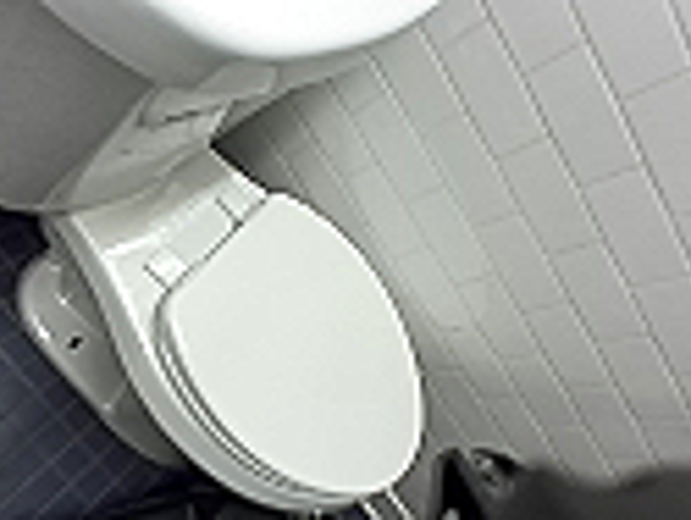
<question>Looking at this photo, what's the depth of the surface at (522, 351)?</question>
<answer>Approximately 761 millimeters.</answer>
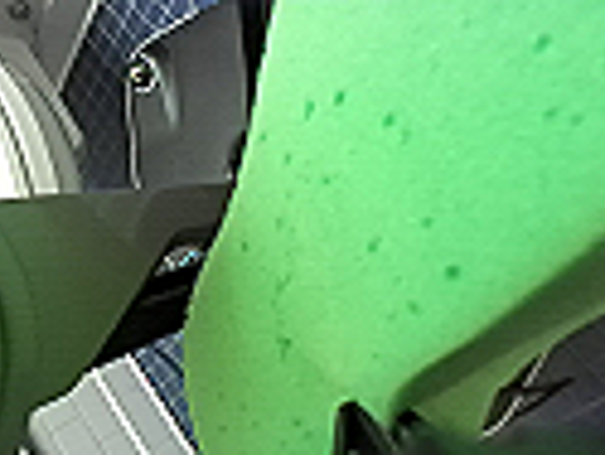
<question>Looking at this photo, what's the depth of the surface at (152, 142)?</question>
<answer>Approximately 657 millimeters.</answer>
